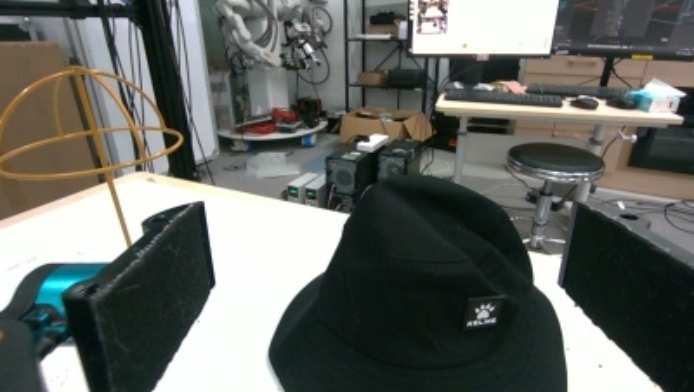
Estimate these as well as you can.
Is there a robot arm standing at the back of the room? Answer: Yes, a white robot arm stands at the back of the room.
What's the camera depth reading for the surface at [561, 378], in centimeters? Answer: Around 31 centimeters.
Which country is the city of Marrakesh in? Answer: Marrakesh is in Morocco.
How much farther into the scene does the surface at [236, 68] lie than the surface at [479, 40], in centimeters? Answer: Around 161 centimeters.
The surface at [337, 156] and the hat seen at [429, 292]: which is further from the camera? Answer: The surface at [337, 156].
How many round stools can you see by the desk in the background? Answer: There is one round stool by the desk.
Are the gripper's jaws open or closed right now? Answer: They are open.
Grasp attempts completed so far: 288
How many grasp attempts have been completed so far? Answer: So far, 288 grasp attempts have been completed.
